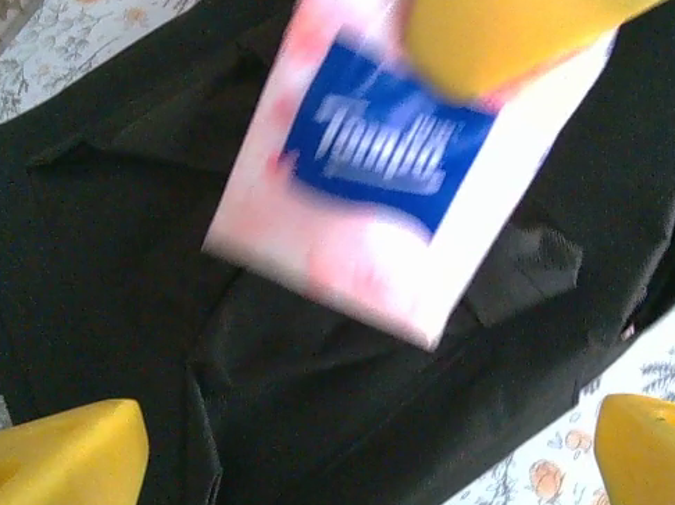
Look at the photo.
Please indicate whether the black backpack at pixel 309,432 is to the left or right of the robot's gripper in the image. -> left
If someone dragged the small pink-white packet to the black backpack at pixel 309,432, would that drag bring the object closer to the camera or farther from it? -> farther
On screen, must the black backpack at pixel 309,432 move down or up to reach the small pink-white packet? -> up
